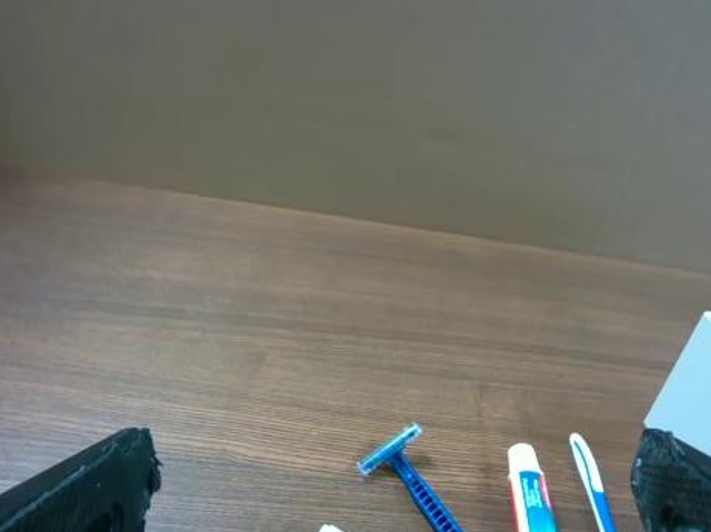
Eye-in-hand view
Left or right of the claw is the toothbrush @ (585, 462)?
right
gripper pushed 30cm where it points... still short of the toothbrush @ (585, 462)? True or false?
false
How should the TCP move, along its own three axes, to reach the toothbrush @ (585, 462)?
right by 12.0cm, down by 17.2cm, forward by 16.2cm
